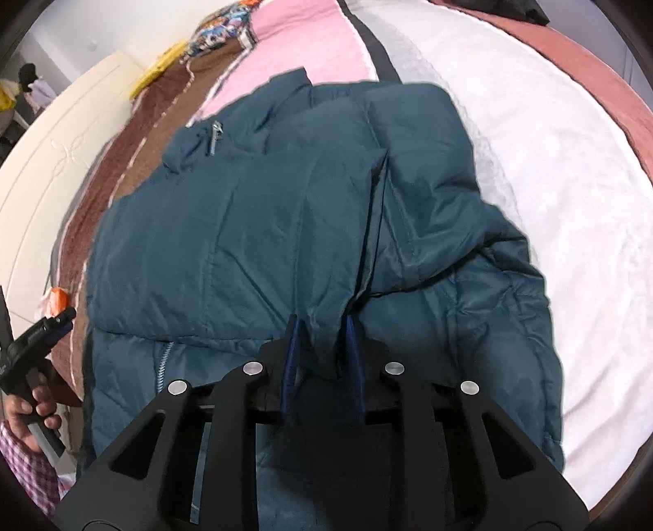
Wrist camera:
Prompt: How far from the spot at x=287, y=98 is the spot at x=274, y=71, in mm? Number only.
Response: 220

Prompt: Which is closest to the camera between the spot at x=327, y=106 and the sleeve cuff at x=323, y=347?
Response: sleeve cuff at x=323, y=347

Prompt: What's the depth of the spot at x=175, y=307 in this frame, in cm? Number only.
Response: 15.1

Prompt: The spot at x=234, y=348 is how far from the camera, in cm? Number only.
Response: 13.9

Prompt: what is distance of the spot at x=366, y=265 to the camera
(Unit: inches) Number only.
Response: 4.8

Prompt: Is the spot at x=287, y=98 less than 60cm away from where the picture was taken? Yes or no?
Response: Yes

